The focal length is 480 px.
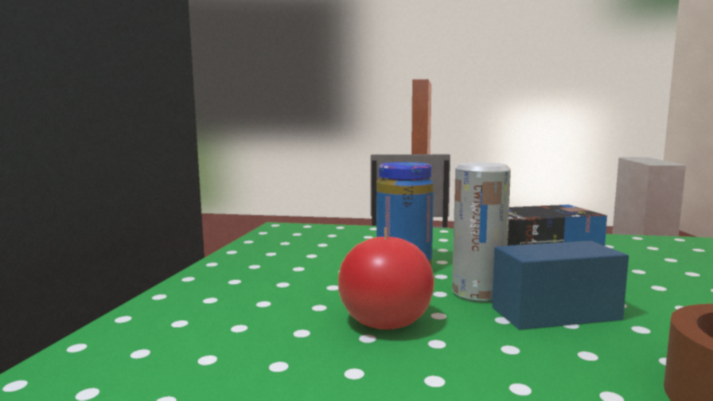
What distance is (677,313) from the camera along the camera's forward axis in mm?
328

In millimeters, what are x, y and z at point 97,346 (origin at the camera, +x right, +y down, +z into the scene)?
(-209, 118, 390)

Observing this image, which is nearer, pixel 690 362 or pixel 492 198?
pixel 690 362

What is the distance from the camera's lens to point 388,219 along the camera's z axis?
541 mm

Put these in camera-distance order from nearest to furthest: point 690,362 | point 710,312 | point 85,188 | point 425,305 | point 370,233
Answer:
point 690,362
point 710,312
point 425,305
point 85,188
point 370,233

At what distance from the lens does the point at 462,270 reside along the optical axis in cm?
47.6

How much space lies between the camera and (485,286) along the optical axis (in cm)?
46.9

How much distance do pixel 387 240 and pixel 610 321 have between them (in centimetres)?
21.3

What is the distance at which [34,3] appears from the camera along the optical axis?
1.715 feet

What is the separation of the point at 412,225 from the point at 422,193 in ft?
0.12

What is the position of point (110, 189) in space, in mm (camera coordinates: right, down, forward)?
(-329, -14, 646)

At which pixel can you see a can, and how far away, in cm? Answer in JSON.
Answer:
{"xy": [479, 227], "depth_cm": 46.0}

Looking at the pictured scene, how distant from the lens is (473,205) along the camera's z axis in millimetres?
459

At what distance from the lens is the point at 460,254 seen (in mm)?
477

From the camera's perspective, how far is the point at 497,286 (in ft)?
1.47

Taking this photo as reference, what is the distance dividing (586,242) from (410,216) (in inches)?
6.98

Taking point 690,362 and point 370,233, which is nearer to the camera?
point 690,362

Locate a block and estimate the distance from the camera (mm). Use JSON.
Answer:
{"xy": [559, 284], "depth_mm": 413}

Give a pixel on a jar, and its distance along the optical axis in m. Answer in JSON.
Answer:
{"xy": [406, 204], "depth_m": 0.531}

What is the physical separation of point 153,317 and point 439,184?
221.4 cm
